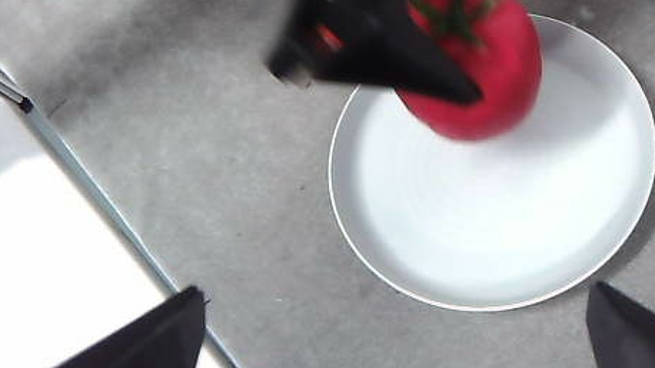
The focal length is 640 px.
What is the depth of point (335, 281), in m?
0.379
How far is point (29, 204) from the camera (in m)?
0.477
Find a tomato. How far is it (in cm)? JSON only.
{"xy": [488, 65], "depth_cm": 30.2}
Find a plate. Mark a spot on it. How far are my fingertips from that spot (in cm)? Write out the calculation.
Where the fingertips would meet: at (401, 305), depth ≈ 12.3 cm
Plate: at (528, 209), depth ≈ 35.9 cm
Forward = object depth - fingertip depth = 35.9 - 12.3 = 23.6 cm
Right of the fingertips ≈ 7.3 cm
Down from the fingertips ≈ 0.4 cm
Total distance = √(forward² + right² + down²) = √(23.6² + 7.3² + 0.4²) = 24.7 cm
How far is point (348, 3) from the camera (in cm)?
25.9
